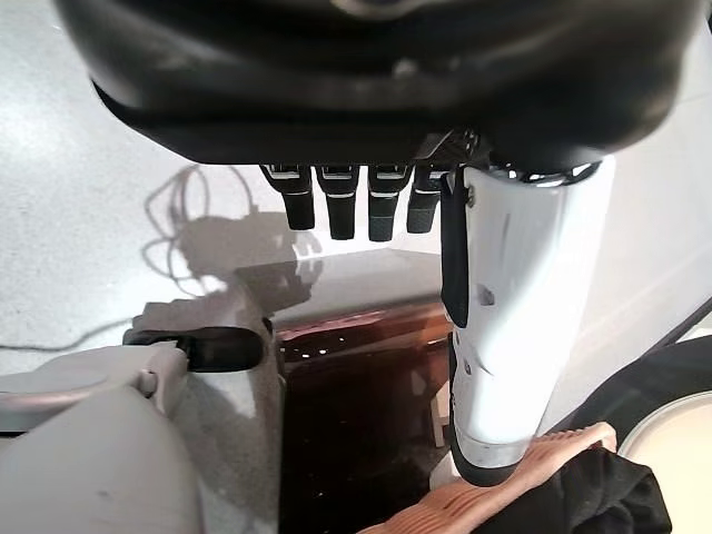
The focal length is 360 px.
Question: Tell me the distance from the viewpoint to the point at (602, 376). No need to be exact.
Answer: 81 cm.

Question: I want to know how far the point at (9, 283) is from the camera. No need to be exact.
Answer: 42 cm.

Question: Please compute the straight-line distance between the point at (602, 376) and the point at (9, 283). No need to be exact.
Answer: 106 cm.

